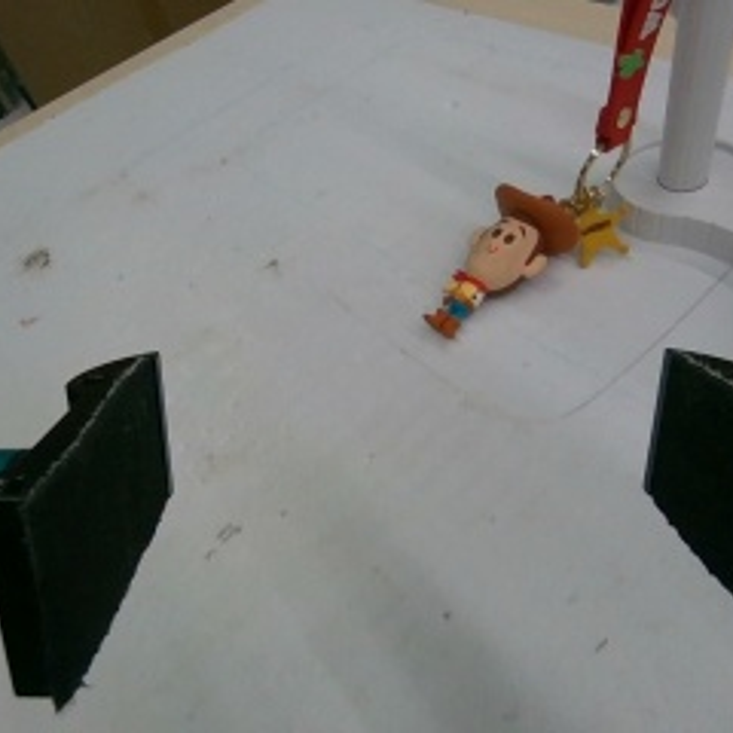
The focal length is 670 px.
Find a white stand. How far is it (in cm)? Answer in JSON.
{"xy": [703, 41], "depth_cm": 23.9}
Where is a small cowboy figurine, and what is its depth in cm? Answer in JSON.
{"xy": [536, 233], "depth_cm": 27.2}
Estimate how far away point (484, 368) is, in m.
0.259
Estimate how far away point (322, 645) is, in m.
0.204
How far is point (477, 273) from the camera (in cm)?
27.2
